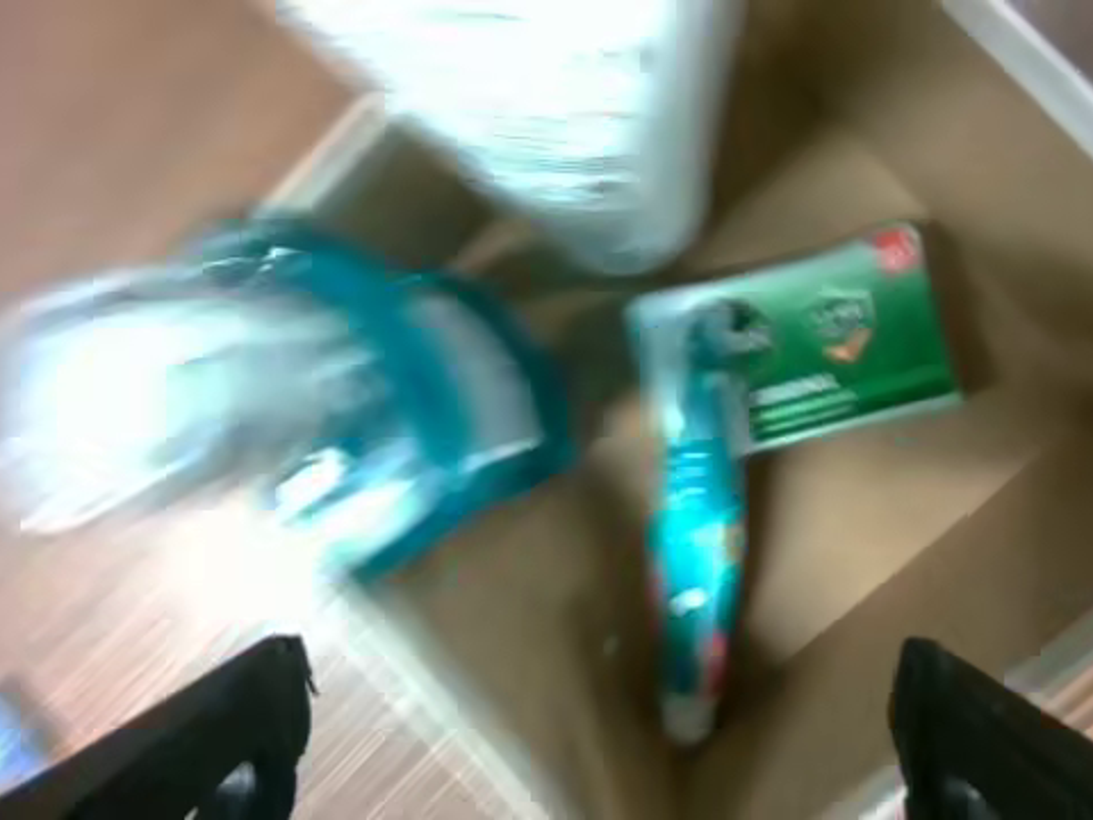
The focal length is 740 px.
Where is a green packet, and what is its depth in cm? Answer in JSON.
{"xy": [834, 340], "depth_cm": 22.1}
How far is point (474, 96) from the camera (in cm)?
11.7
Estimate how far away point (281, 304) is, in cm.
11.6
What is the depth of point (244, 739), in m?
0.079
